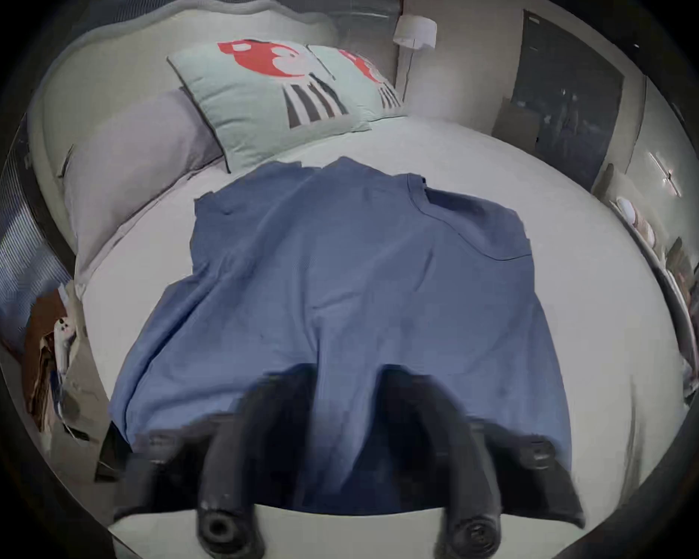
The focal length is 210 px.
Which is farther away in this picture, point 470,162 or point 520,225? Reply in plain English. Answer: I'd go with point 470,162.
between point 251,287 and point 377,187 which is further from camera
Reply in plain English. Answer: The farther one is point 377,187.
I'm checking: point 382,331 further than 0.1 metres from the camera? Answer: yes
